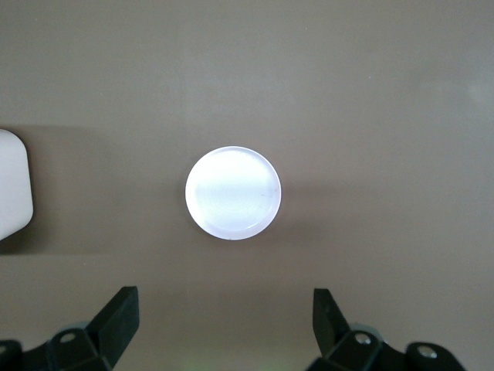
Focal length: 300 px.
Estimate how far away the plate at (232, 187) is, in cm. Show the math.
Physical size ≈ 18.4 cm
Edge pixels: (185, 193), (280, 193)
Apparent size = 280 − 185 = 95 px
Depth = focal length × physical size ÷ apparent size = 300 × 18.4 ÷ 95 = 58.1 cm
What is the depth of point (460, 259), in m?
0.633
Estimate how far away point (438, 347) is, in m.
0.099
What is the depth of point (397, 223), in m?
0.616
